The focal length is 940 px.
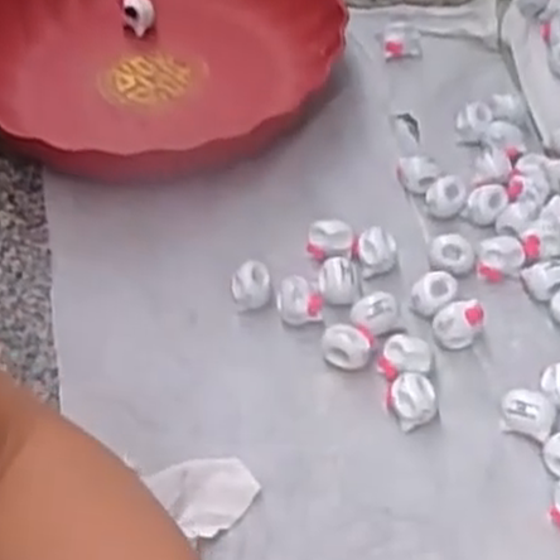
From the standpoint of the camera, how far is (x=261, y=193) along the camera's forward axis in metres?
0.560

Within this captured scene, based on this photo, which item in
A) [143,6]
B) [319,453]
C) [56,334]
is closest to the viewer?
[319,453]

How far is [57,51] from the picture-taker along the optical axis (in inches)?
26.07

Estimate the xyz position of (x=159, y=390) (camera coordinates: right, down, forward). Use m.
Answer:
(-0.061, 0.056, 0.476)

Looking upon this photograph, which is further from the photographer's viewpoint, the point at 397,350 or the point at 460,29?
the point at 460,29

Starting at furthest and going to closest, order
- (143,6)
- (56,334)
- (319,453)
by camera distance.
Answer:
1. (143,6)
2. (56,334)
3. (319,453)

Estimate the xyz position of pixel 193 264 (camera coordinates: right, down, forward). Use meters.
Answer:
(-0.048, -0.008, 0.524)

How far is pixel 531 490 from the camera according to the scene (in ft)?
1.404

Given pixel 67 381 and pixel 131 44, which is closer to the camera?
pixel 67 381

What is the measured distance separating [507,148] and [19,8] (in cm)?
34.4

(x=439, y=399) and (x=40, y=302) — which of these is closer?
(x=439, y=399)

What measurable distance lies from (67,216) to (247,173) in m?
0.110

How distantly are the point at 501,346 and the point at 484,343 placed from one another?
0.010 m

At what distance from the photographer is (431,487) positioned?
42.9cm

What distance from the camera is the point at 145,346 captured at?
1.615 feet

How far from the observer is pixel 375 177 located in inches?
21.93

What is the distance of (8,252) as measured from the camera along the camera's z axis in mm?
540

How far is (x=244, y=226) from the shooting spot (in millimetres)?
546

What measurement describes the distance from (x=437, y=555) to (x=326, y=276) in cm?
16.4

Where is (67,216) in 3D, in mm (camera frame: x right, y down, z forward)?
(-125, -37, 561)

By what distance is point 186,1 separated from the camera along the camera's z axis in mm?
710

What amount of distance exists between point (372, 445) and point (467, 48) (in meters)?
0.331

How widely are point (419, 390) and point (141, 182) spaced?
0.718 feet
